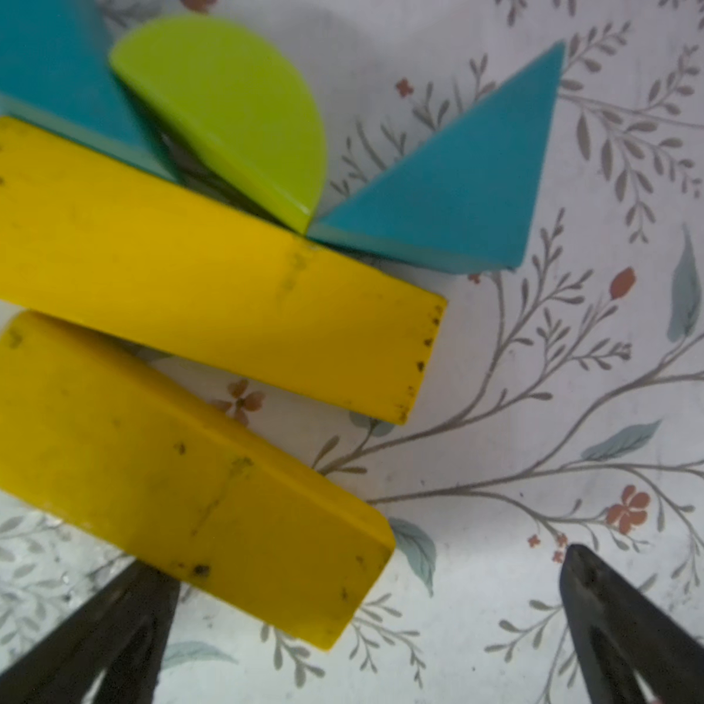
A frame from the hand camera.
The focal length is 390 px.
- pointing at the teal triangle @ 443,213: required horizontal and vertical move
- 1.3 centimetres right; 7.6 centimetres up
- How far above or below the gripper's pointing line is the lime half-round block @ 220,86 in the wrist camera image?
- 9.4 centimetres up
- I'm aiming for the lime half-round block @ 220,86: left or right from here?
- left
- How far the fingers are from the yellow bar @ 72,426?
- 7.1 centimetres
